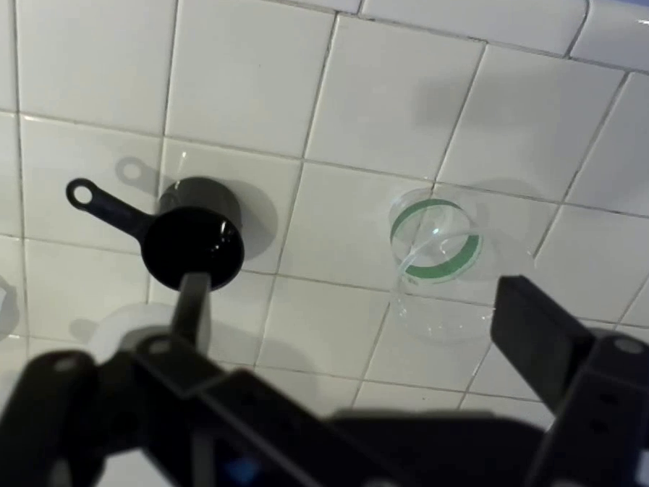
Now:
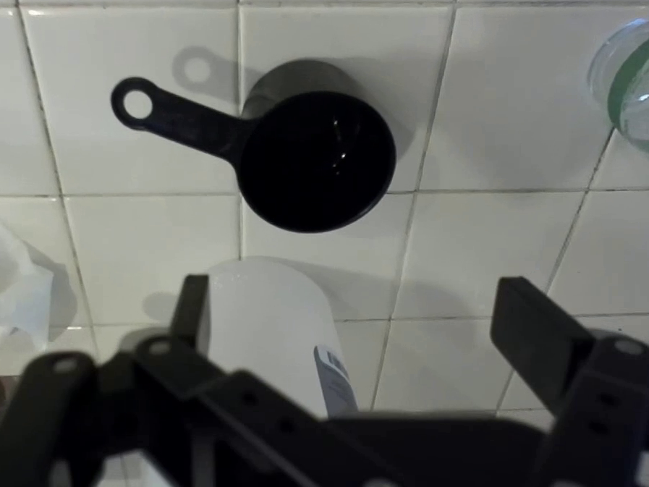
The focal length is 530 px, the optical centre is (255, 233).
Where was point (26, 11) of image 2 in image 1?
[23, 116]
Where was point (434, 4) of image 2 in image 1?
[290, 158]
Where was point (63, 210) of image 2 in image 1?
[22, 248]
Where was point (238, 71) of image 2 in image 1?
[159, 176]
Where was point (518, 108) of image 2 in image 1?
[345, 230]
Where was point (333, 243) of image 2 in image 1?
[216, 301]
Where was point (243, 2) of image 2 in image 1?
[167, 135]
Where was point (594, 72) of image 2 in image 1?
[390, 216]
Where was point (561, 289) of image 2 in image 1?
[379, 361]
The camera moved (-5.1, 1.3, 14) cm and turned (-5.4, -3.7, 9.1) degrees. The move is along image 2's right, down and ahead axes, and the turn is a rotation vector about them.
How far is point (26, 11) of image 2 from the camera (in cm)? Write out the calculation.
In image 1: (23, 116)
Lens distortion: small
Without the rotation = (23, 116) rotated by (5.4, 3.7, -9.1) degrees = (39, 102)
Shift in y = 102 - 11 = 91 px
Pixels from centre = 102 - 233 = -131 px
Depth = (focal length * move down - pixels from centre * move ahead) / shift = (530 * 1.3 - (-131) * 14) / 91 = (689 - (-1834)) / 91 = 2523 / 91 = 27.7 cm
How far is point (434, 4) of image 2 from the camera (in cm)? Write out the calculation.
In image 1: (290, 158)
Lens distortion: small
Without the rotation = (290, 158) rotated by (5.4, 3.7, -9.1) degrees = (309, 98)
Shift in x = 309 - 434 = -125 px
Pixels from centre = 309 - 255 = 54 px
Depth = (focal length * move right - pixels from centre * move ahead) / shift = (530 * (-5.1) - 54 * 14) / (-125) = (-2703 - 756) / (-125) = -3459 / (-125) = 27.7 cm
